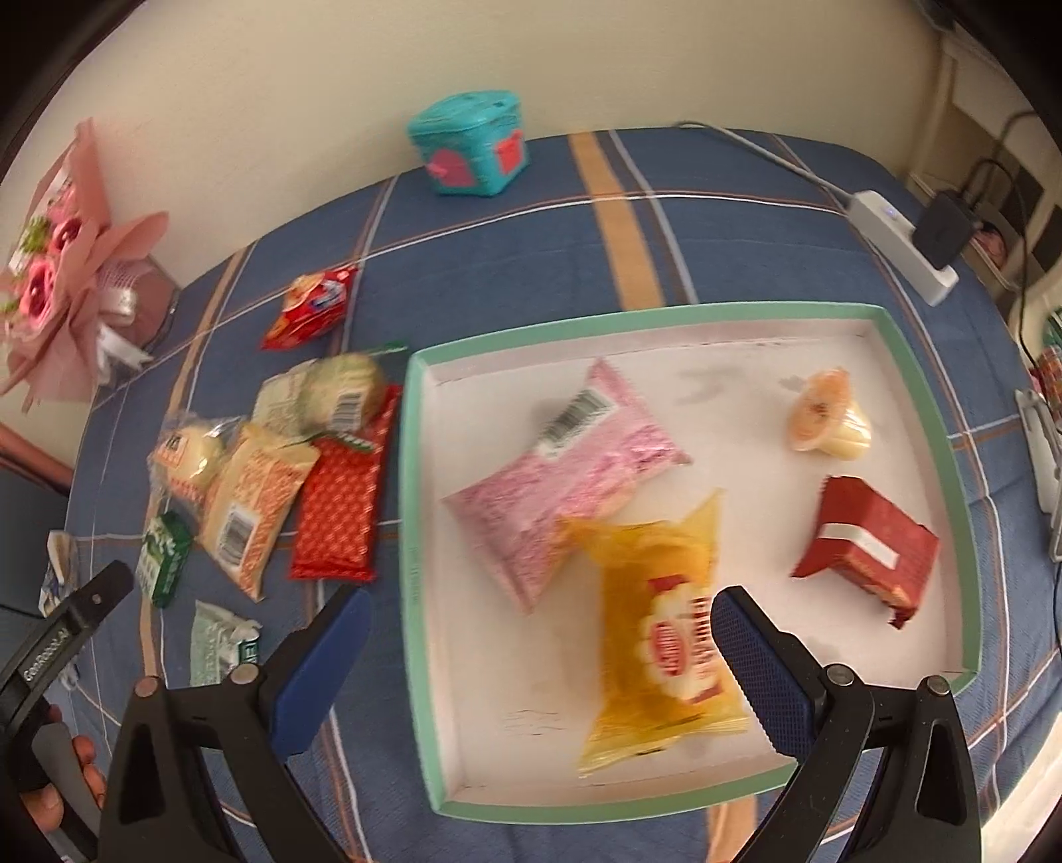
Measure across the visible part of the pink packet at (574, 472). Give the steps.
True size ≈ 9.4 cm
Opposite edges: (486, 556), (645, 407)
Size in the image = √((645 - 486)² + (556 - 407)²) = 218 px
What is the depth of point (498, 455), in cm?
21.0
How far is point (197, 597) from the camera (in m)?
0.213
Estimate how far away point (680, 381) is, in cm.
20.7
